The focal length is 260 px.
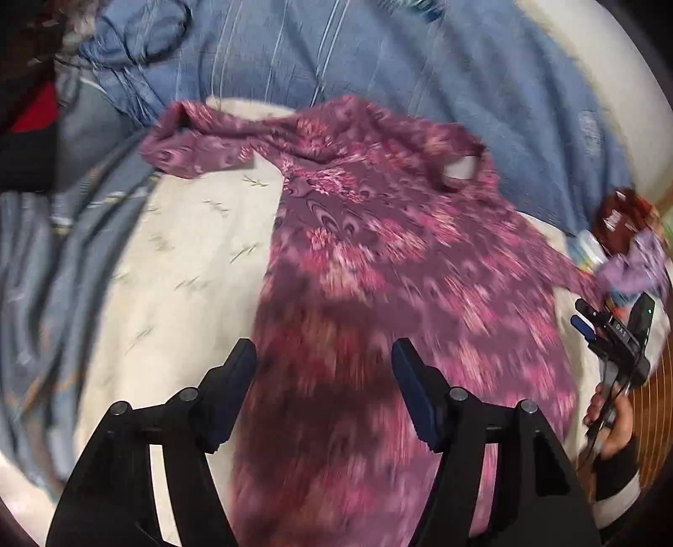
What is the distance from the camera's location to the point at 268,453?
12.1 centimetres

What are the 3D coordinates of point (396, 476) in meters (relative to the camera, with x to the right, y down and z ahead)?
(0.046, 0.134, 0.129)

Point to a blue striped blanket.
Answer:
(337, 50)

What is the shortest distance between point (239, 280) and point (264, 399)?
0.08 meters

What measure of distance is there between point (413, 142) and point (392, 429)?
0.33 metres

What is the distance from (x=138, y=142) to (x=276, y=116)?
186 mm

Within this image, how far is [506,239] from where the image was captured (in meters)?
0.30

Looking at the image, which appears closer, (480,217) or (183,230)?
(183,230)

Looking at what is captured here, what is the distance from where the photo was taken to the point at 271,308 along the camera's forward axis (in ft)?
0.55

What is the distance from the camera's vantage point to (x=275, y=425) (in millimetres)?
131

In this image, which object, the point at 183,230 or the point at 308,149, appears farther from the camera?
the point at 308,149

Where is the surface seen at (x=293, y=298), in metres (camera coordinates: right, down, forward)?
(-0.024, 0.015, 0.178)

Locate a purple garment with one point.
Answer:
[378, 235]

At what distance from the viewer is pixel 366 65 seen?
10.45 inches

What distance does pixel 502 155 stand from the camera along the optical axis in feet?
1.14

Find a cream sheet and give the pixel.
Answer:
[176,261]

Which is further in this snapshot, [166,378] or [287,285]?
[287,285]

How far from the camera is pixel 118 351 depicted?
0.377ft

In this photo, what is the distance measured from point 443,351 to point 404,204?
16.6 cm

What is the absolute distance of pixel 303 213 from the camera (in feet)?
0.74
